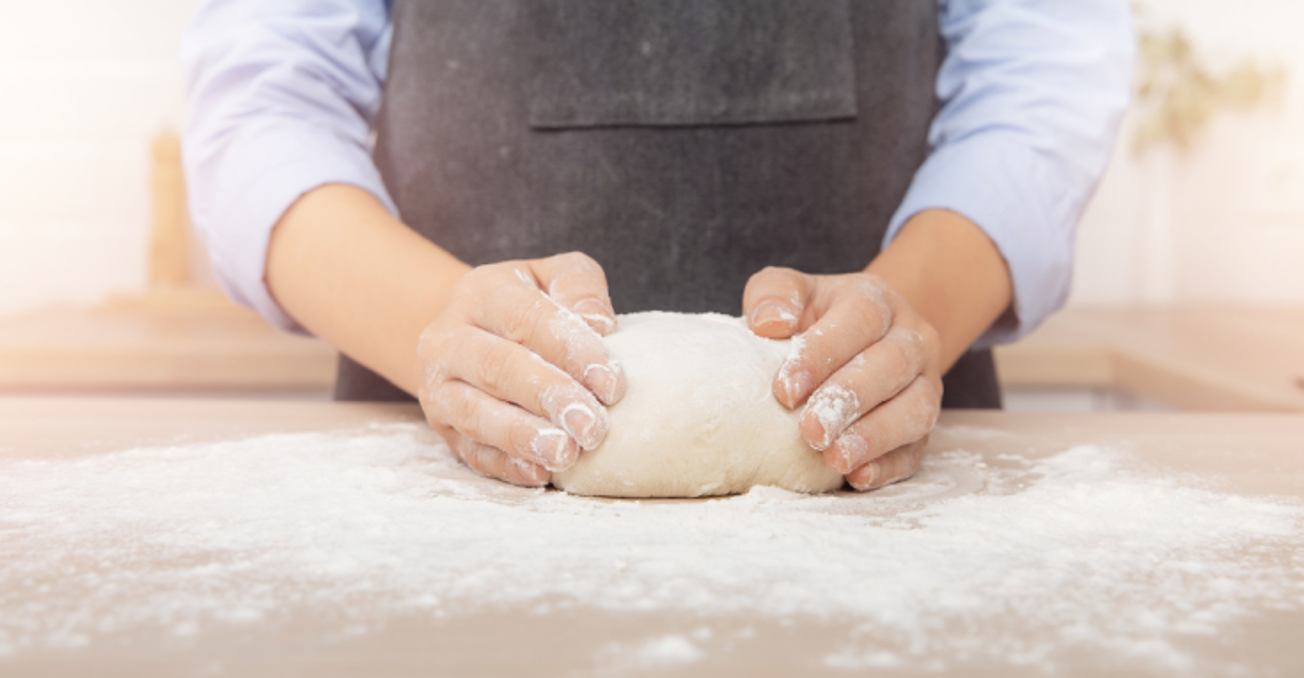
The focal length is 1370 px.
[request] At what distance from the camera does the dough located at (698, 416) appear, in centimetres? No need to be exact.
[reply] 73 cm
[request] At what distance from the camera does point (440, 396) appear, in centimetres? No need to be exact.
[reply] 75 cm
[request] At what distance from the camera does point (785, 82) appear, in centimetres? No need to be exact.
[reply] 100 cm
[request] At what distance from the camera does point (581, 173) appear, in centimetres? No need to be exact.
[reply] 101 cm
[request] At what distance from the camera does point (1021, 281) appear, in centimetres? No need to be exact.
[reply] 96 cm
